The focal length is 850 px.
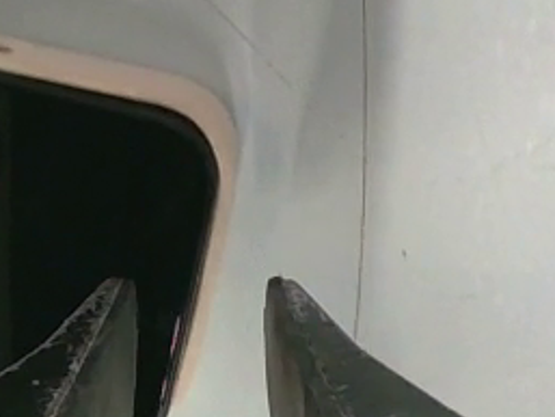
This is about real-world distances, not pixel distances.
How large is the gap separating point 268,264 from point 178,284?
23 millimetres

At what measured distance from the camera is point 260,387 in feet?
0.619

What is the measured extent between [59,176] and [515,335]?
3.73 inches

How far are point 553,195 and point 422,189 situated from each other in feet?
0.078

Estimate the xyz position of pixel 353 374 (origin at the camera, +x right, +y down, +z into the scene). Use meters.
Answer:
(0.008, 0.019, 0.100)

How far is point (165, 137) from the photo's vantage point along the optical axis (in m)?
0.150

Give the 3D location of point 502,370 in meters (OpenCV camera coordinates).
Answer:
(0.045, 0.032, 0.177)

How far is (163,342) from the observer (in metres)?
0.166

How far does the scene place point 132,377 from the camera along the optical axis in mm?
135

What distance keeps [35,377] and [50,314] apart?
7.3 cm

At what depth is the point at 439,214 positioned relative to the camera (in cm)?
16.6

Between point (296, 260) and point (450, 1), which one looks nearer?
point (450, 1)

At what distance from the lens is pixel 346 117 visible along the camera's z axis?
161 mm

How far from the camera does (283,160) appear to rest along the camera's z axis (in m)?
0.166

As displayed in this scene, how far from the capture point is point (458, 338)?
0.176 meters

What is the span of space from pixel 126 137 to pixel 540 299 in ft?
0.282

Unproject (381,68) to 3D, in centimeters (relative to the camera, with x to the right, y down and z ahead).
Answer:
(1.8, -2.6, 15.6)

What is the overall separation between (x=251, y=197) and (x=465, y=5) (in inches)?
2.14

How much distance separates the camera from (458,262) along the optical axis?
0.169m

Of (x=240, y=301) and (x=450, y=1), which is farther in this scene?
(x=240, y=301)

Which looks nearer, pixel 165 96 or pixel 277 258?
pixel 165 96
